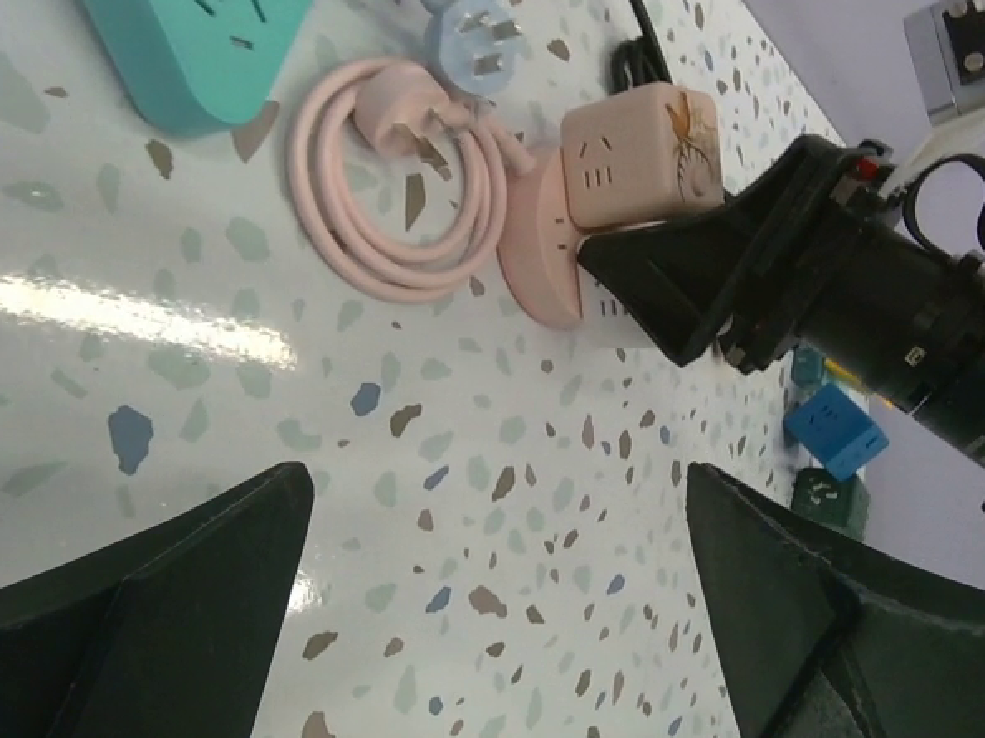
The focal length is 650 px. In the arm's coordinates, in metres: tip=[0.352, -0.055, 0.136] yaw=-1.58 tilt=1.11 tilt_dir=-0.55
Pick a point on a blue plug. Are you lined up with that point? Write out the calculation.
Blue plug: at (475, 38)
Spot straight below the gripper: (255, 440)
Error right in the picture ≈ 0.067 m
Error up in the picture ≈ 0.160 m
Picture right, in the arm's axes = (cos(yaw), sin(yaw)) = (cos(-1.58), sin(-1.58)) = (-0.009, -1.000)
Picture up, in the arm's axes = (-sin(yaw), cos(yaw)) = (1.000, -0.009)
Move = error right * picture right + error up * picture up = 0.067 * (-0.009, -1.000) + 0.160 * (1.000, -0.009) = (0.159, -0.068) m
New position = tip + move = (0.352, -0.055) + (0.159, -0.068) = (0.511, -0.123) m
Distance to move = sqrt(0.159^2 + (-0.068)^2) = 0.173 m
Lined up (within 0.02 m)? 0.173 >= 0.02, so no
